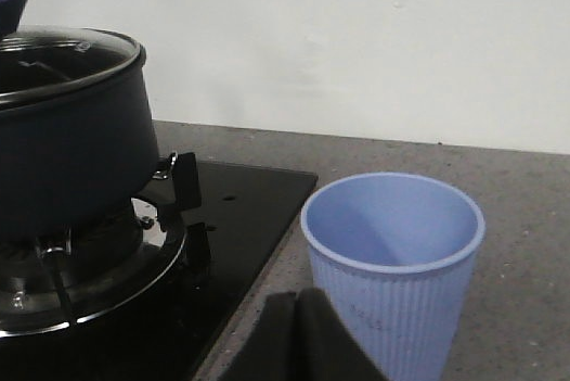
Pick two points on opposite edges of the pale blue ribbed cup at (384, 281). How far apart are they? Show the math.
Real span: about 7.0 cm
Endpoints: (310, 259), (461, 304)
Apparent span = sqrt((461 - 310)^2 + (304 - 259)^2) = 158 px
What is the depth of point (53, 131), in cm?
29.4
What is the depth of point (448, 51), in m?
0.501
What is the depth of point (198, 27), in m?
0.572
